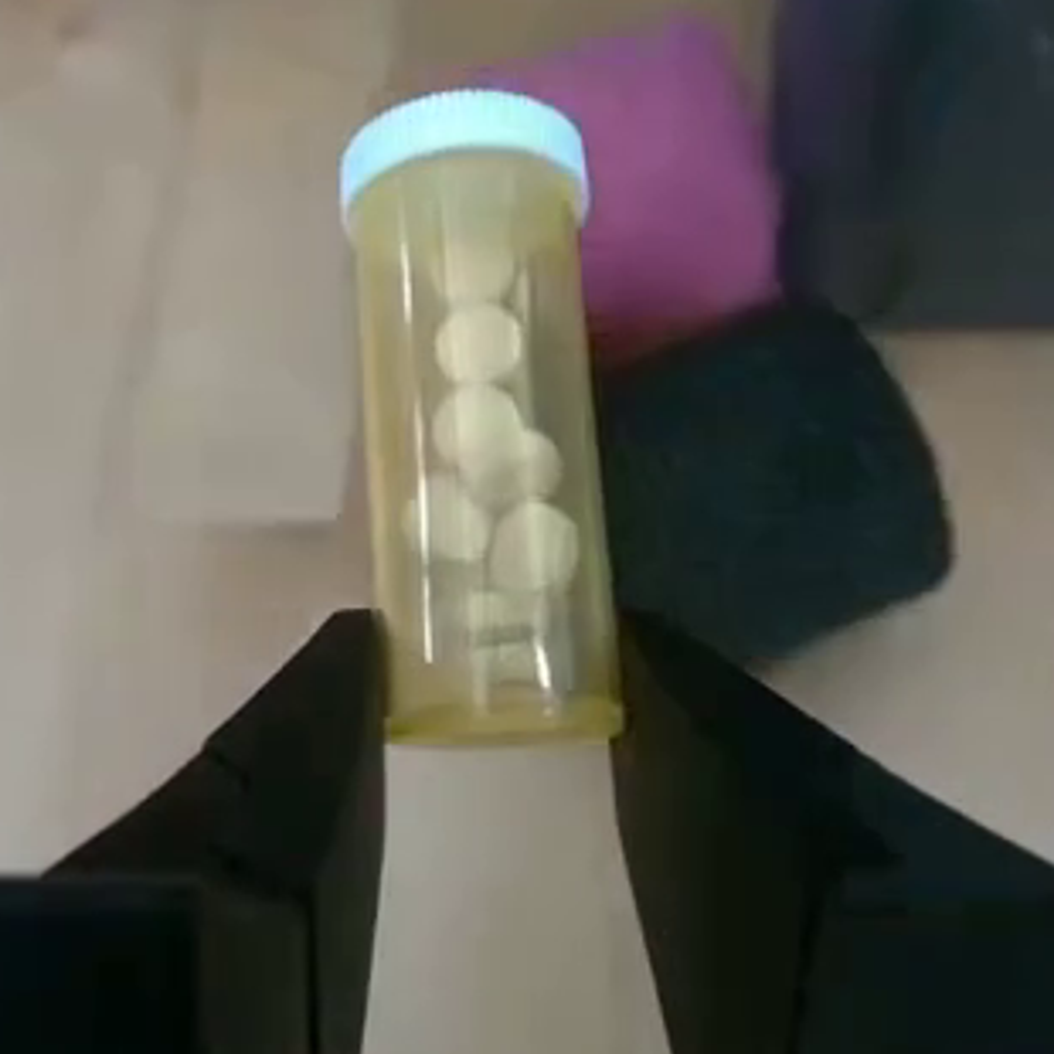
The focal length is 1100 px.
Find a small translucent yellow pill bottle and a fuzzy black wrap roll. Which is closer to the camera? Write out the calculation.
Small translucent yellow pill bottle: at (467, 185), depth ~ 10.5 cm
Fuzzy black wrap roll: at (776, 504), depth ~ 15.5 cm
Comparison: 10.5 < 15.5
Closer to the camera: small translucent yellow pill bottle
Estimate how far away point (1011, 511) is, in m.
0.196
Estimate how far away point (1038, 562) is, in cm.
19.1
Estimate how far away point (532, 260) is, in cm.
10.3
